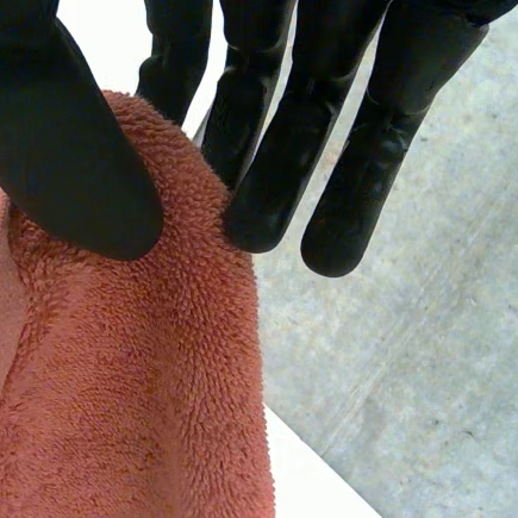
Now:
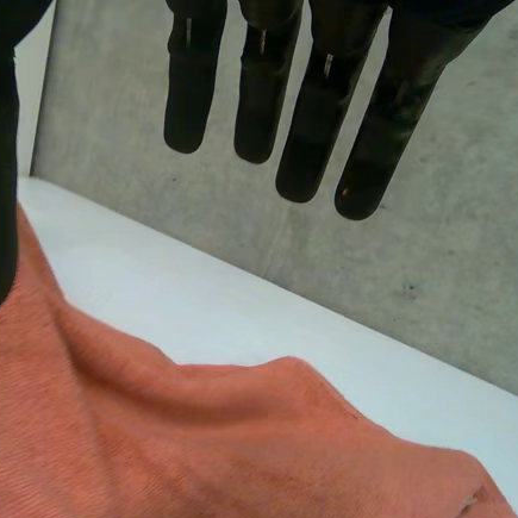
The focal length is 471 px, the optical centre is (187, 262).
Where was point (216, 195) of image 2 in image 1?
[294, 355]
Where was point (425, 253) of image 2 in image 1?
[510, 503]
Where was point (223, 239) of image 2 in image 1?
[289, 401]
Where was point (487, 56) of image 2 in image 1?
out of view
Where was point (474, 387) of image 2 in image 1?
out of view
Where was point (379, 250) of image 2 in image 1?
[455, 478]
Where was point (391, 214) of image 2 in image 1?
[477, 445]
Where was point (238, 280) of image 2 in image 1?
[295, 452]
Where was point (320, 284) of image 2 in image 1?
[381, 488]
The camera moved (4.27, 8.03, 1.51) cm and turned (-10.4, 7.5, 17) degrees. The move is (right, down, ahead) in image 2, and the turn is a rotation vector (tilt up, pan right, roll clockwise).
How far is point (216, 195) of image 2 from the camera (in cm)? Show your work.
In image 1: (294, 355)
Lens distortion: small
With the camera's turn undone = (294, 355) rotated by (10.4, -7.5, -17) degrees = (240, 243)
Disparity in y = 243 - 195 = 48 px
Pixels from centre = 243 - 262 = -19 px
Depth = (focal length * move down - pixels from centre * move ahead) / disparity = (471 * 8.03 - (-19) * 1.51) / 48 = (3782.13 - (-28.69)) / 48 = 3810.82 / 48 = 79.4 cm
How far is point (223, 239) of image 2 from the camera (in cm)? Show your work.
In image 1: (289, 401)
Lens distortion: small
With the camera's turn undone = (289, 401) rotated by (10.4, -7.5, -17) degrees = (246, 286)
Disparity in y = 286 - 239 = 47 px
Pixels from centre = 286 - 262 = 24 px
Depth = (focal length * move down - pixels from centre * move ahead) / disparity = (471 * 8.03 - 24 * 1.51) / 47 = (3782.13 - 36.24) / 47 = 3745.89 / 47 = 79.7 cm
